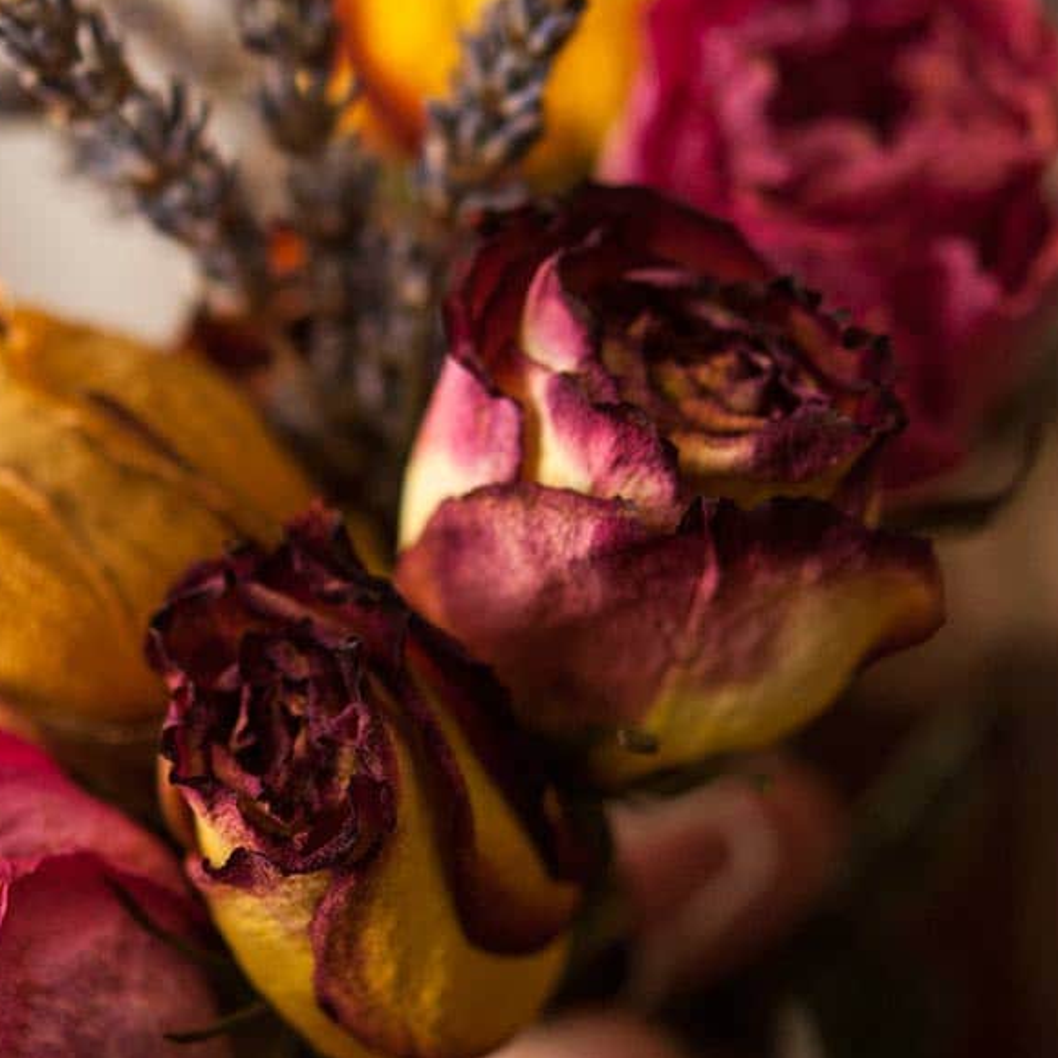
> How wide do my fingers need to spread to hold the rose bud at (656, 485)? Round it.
around 4 centimetres
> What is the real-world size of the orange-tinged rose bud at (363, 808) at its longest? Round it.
around 4 centimetres
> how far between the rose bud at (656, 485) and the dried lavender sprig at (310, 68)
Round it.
around 5 centimetres
